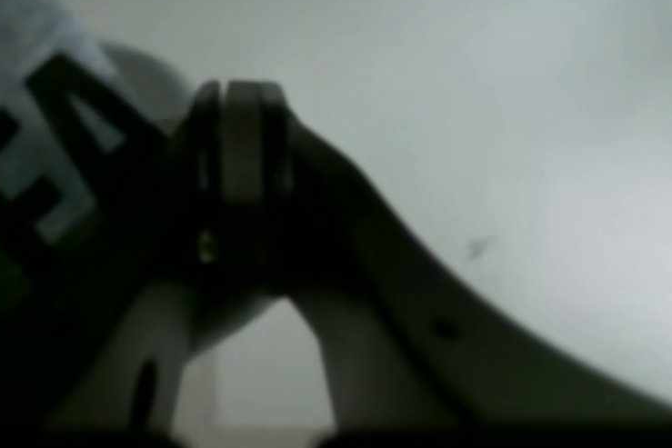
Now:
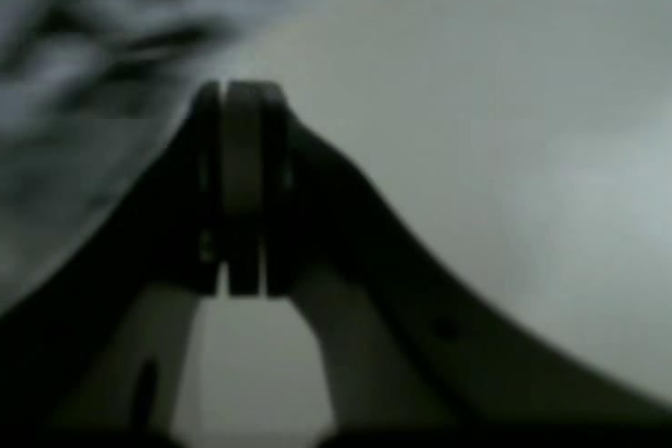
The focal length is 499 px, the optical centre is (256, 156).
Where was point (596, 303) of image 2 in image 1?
out of view
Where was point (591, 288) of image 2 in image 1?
out of view
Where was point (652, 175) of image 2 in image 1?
out of view
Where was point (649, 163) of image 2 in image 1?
out of view
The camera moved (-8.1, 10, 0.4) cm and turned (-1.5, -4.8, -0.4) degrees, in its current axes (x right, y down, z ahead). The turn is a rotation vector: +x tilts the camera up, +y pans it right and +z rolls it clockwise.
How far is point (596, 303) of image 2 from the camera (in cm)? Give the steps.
In image 1: out of view, so can't triangulate
Depth ≈ 15.2 cm
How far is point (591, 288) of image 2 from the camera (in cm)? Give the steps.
In image 1: out of view, so can't triangulate
Depth ≈ 15.1 cm
